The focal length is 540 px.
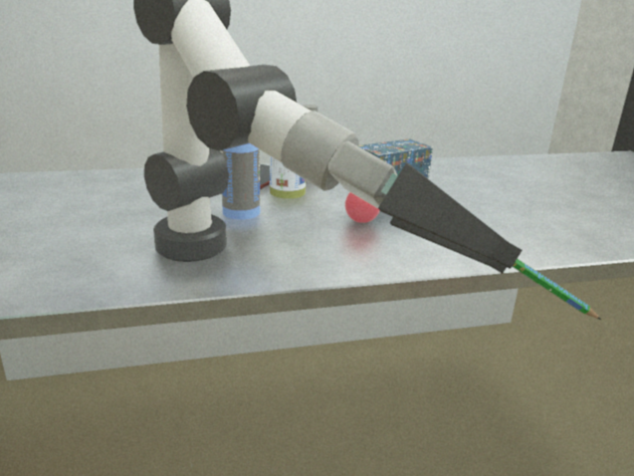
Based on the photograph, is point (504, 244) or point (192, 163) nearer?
point (504, 244)

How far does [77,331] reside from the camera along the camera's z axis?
2.040ft

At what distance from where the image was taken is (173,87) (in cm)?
64.6

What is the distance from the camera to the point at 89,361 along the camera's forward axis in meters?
1.598

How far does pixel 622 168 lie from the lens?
120.8 centimetres

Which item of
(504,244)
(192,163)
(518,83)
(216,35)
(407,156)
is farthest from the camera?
(518,83)

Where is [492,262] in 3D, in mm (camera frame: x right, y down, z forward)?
(162, 22, 502)

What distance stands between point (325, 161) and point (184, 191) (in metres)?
0.260

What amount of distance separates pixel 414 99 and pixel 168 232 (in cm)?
97.9

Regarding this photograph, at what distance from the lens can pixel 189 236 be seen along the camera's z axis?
718 mm

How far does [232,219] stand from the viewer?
2.837ft

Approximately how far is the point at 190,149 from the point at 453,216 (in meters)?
0.372

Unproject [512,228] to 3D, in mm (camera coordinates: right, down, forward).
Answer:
(314, -15, 874)

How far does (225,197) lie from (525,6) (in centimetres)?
108.6

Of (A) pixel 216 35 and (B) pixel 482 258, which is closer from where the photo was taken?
(B) pixel 482 258

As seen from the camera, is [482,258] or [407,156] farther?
[407,156]

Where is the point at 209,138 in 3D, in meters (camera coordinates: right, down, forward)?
(-0.105, -0.097, 0.534)

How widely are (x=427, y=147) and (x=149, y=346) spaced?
105.5 cm

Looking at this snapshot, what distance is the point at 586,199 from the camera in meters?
1.013

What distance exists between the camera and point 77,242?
769mm

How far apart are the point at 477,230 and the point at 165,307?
14.76 inches

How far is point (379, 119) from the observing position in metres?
1.502

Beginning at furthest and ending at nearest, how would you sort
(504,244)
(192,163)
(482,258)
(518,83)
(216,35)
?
(518,83), (192,163), (216,35), (482,258), (504,244)
